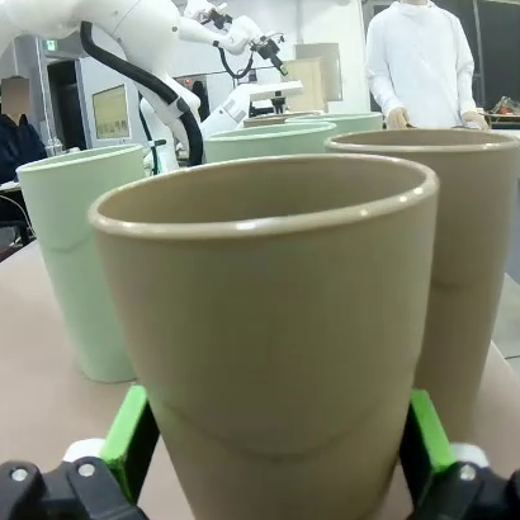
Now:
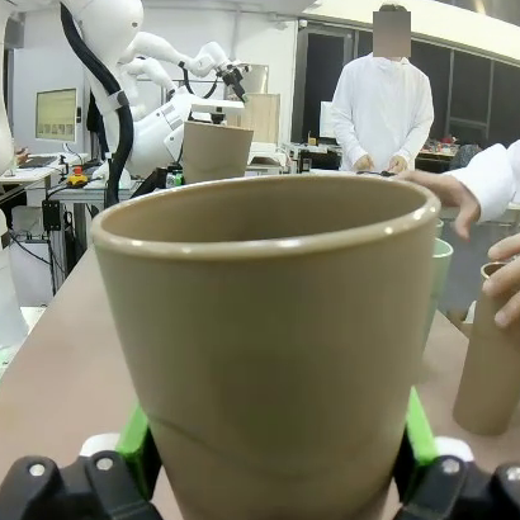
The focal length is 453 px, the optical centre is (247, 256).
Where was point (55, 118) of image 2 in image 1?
[110, 117]
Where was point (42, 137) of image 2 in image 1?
[103, 137]
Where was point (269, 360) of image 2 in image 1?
moved
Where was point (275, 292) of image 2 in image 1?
moved
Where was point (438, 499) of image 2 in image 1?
on the gripper
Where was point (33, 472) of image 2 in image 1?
on the gripper
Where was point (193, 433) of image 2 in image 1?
on the gripper
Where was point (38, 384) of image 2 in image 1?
out of view
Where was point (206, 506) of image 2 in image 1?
on the gripper
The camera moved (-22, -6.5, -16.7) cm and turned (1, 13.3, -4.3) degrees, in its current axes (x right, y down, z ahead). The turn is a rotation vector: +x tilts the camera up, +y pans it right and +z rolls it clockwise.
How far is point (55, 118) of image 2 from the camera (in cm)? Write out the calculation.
Same point in image 1: (110, 117)
Lens distortion: too large to triangulate
Depth ≈ 306.5 cm
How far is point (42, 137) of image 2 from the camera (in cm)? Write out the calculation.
Same point in image 1: (103, 137)
Lens distortion: too large to triangulate
Depth ≈ 320.8 cm
